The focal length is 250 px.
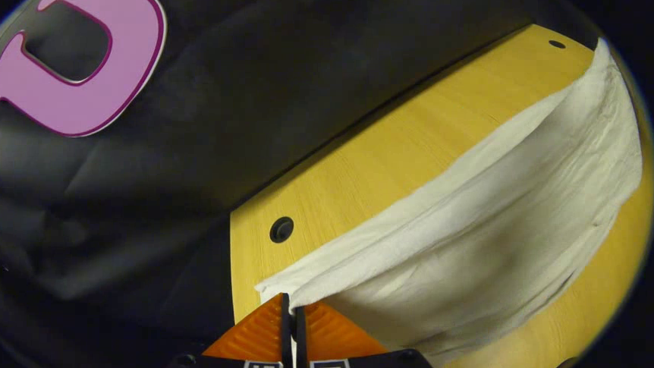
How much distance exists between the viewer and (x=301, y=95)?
32.7 cm

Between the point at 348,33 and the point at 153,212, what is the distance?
0.496 metres

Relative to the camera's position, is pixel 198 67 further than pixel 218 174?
No

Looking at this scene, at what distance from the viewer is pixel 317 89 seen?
1.069 ft

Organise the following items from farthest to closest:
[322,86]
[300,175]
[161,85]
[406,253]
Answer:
[300,175]
[322,86]
[161,85]
[406,253]

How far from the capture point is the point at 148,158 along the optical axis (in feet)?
1.038

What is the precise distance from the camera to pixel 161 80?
0.765ft

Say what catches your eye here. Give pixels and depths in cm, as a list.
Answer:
- wooden tabletop (384,149): 39.3 cm

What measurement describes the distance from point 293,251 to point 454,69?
510 mm

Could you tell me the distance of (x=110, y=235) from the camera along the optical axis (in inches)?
13.43

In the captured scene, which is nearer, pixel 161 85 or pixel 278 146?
pixel 161 85

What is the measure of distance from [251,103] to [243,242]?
296 mm

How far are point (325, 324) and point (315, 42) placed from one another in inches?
12.68

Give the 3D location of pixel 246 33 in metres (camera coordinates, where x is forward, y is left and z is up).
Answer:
(0.222, 0.085, 0.204)

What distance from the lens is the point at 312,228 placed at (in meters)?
0.371

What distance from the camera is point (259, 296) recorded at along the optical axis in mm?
340

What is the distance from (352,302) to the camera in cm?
15.6

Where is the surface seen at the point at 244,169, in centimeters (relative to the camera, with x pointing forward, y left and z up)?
(41.1, 14.5, 3.0)
